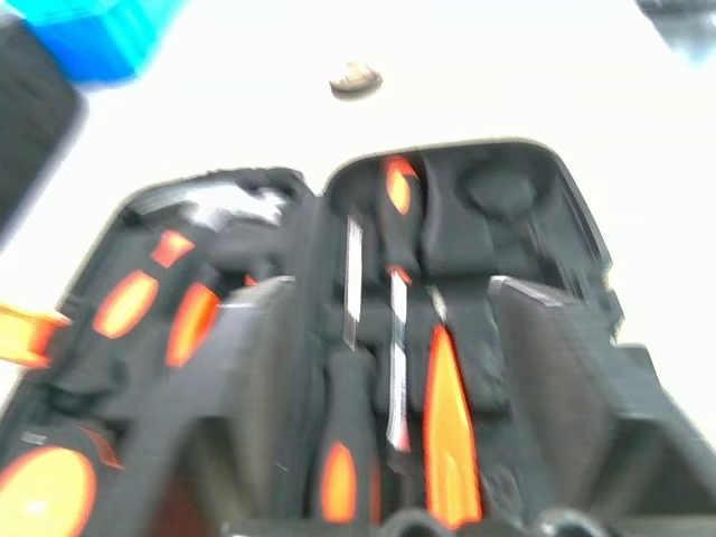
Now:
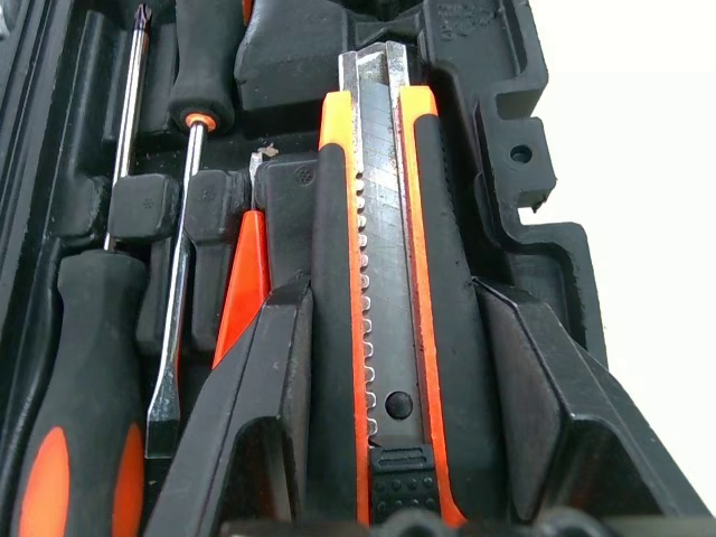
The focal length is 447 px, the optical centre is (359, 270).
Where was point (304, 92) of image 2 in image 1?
[466, 266]
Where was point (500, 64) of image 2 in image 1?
[583, 256]
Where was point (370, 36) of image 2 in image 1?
[504, 238]
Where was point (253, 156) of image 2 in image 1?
[437, 299]
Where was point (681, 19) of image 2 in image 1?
[687, 231]
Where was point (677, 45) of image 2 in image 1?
[687, 246]
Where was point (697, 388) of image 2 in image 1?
out of view
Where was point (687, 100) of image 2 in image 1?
[698, 278]
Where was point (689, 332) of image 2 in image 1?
out of view
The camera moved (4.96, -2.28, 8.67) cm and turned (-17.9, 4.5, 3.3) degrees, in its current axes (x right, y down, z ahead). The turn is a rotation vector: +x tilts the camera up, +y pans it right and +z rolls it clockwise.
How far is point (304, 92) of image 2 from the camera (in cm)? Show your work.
In image 1: (466, 266)
Lens distortion: small
With the camera's turn undone = (466, 266) rotated by (17.9, -4.5, -3.3) degrees = (430, 117)
Disparity in x = 430 − 304 = 126 px
Pixels from centre = 430 − 359 = 71 px
Depth = (focal length × move right − pixels from centre × move ahead) ÷ disparity = (447 × 4.96 − 71 × 8.67) ÷ 126 = (2217.12 − 615.57) ÷ 126 = 1601.55 ÷ 126 = 12.7 cm
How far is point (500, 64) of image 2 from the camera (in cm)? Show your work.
In image 1: (583, 256)
Lens distortion: small
With the camera's turn undone = (583, 256) rotated by (17.9, -4.5, -3.3) degrees = (548, 101)
Disparity in x = 548 − 500 = 48 px
Pixels from centre = 548 − 359 = 189 px
Depth = (focal length × move right − pixels from centre × move ahead) ÷ disparity = (447 × 4.96 − 189 × 8.67) ÷ 48 = (2217.12 − 1638.63) ÷ 48 = 578.49 ÷ 48 = 12.1 cm
